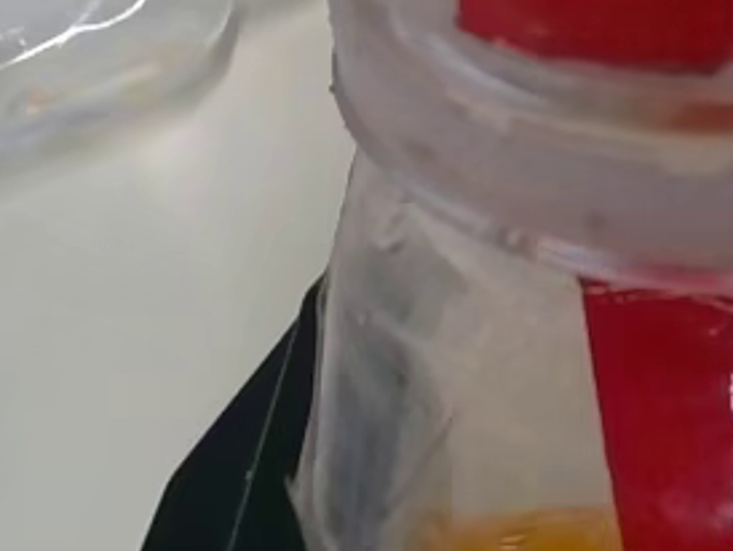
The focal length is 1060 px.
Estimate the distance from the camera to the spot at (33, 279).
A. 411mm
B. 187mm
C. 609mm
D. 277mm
D
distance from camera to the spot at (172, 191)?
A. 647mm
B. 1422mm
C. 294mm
C
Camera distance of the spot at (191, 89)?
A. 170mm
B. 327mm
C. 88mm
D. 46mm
B
